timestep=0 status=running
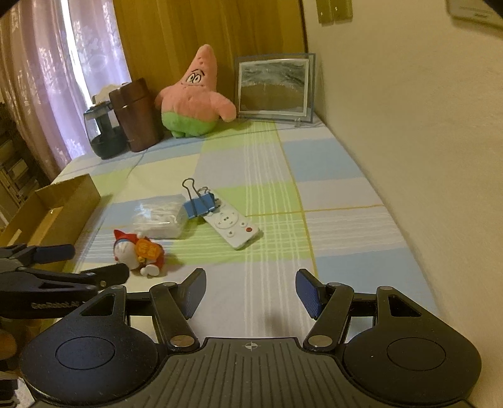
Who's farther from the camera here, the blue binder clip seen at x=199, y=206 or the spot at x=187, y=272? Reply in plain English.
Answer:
The blue binder clip seen at x=199, y=206 is farther.
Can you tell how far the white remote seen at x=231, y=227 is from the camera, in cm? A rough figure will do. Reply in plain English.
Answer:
Somewhere near 29 centimeters.
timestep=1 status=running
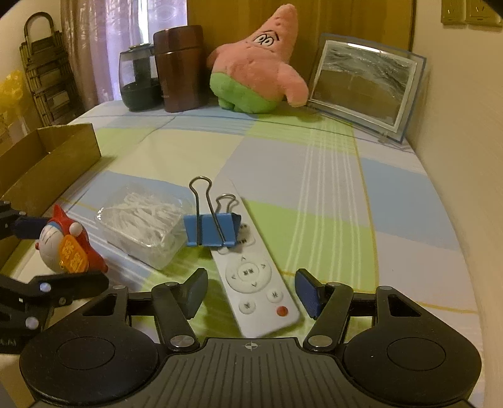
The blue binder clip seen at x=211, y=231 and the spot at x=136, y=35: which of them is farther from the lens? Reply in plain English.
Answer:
The spot at x=136, y=35, it's more distant.
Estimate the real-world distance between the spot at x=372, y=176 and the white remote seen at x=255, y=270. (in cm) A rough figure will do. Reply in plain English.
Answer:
Best guess: 21 centimeters.
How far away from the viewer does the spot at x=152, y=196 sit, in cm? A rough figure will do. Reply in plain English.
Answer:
Roughly 20 centimeters.
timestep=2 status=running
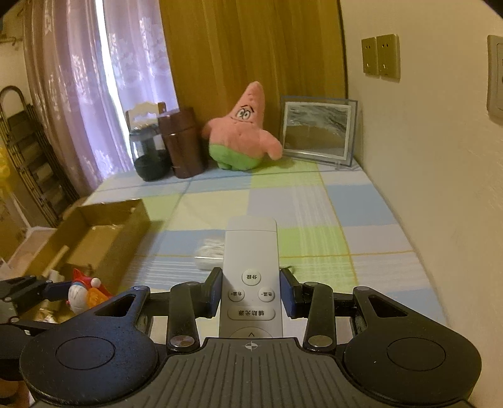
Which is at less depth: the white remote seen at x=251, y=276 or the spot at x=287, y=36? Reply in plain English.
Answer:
The white remote seen at x=251, y=276, I think.
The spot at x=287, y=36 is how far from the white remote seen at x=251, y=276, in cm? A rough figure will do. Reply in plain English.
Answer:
Close to 64 centimeters.
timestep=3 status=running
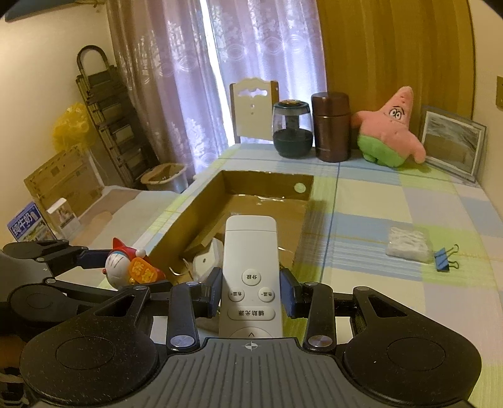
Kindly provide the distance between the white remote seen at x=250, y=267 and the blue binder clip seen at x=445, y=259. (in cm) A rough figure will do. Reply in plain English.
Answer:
approx 36 centimeters
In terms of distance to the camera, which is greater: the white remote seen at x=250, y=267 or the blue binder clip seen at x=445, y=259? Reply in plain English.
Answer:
The blue binder clip is more distant.
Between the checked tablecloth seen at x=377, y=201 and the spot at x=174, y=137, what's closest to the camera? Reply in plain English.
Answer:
the checked tablecloth seen at x=377, y=201
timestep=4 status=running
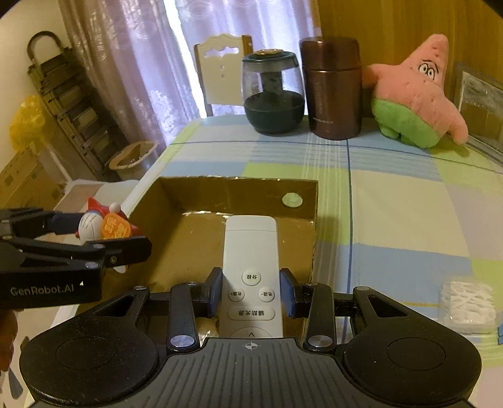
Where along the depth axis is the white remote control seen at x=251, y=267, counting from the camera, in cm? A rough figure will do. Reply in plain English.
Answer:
14 centimeters or so.
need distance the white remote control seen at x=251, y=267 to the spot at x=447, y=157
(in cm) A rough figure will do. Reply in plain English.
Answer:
My estimate is 44 centimeters.
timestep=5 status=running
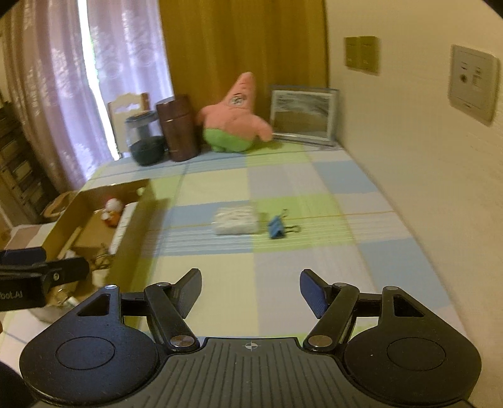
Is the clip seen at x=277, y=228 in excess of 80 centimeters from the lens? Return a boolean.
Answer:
false
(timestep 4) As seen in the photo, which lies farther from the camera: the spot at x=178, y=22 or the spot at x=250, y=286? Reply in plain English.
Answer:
It's the spot at x=178, y=22.
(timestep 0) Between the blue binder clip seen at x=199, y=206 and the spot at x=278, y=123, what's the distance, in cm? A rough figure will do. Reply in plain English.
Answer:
Roughly 35 centimeters in a straight line.
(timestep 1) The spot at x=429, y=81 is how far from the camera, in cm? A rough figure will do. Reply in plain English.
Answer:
Approximately 26 centimeters.
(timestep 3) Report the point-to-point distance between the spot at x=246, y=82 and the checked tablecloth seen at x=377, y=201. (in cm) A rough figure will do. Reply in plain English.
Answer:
Looks like 117 centimeters.
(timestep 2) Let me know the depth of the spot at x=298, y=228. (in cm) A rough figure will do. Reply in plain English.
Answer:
Estimated at 41 centimeters.
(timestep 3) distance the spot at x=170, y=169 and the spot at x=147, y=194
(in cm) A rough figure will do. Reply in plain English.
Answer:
roughly 98 centimeters
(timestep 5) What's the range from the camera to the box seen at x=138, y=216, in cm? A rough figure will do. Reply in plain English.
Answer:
It's about 41 centimeters away.
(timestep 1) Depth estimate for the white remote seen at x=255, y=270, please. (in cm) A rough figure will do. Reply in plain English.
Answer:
Maybe 16 centimeters.
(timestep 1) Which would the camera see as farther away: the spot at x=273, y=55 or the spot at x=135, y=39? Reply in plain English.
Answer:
It's the spot at x=135, y=39.
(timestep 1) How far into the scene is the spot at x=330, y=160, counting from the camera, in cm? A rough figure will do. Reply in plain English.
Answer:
I'd estimate 29 centimeters.
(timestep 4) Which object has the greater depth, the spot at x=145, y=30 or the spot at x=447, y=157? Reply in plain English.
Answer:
That's the spot at x=145, y=30.
